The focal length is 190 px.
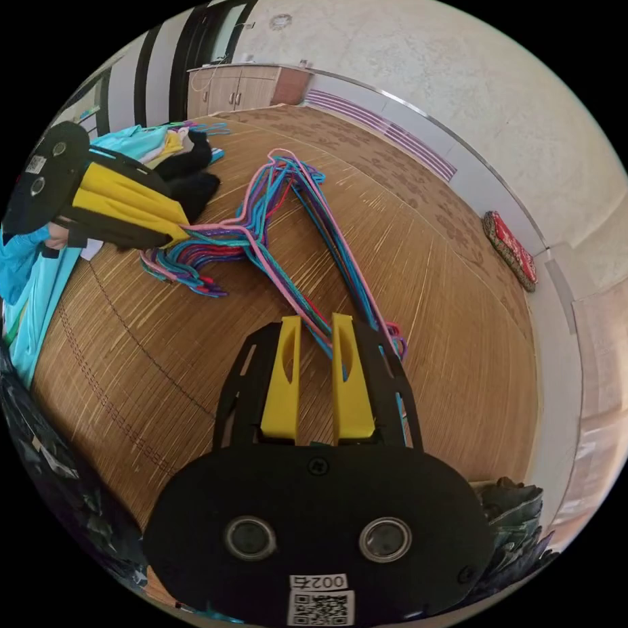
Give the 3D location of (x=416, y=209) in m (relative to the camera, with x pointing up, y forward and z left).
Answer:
(0.432, 0.643, -0.421)

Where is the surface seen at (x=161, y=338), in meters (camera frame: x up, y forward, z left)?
(-0.034, 0.220, 0.220)

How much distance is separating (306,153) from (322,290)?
61.8cm

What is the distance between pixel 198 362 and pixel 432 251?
2.245 feet

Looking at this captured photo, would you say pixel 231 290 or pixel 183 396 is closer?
pixel 183 396

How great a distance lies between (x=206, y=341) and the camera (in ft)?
0.79

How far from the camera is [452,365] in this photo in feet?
1.21

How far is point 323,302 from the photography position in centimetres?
31.5

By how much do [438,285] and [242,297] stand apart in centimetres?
50.4

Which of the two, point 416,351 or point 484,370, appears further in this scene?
point 484,370

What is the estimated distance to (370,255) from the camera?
0.41 m

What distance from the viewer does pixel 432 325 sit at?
1.292 ft

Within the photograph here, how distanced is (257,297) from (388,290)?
0.27 meters

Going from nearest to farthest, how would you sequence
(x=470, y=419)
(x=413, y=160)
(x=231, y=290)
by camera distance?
1. (x=231, y=290)
2. (x=470, y=419)
3. (x=413, y=160)

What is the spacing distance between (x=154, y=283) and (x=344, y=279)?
1.094 feet

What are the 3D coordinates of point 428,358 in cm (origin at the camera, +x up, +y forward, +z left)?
(-9.4, 35.3, -24.4)

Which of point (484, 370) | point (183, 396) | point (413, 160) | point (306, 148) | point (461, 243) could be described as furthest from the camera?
point (413, 160)

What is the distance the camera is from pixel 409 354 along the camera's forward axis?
34.1 cm

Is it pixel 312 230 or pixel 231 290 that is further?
pixel 312 230

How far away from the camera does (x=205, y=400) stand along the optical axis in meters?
0.21

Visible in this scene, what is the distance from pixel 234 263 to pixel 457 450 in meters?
0.61

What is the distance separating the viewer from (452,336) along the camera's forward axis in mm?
406

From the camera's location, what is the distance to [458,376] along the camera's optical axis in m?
0.36
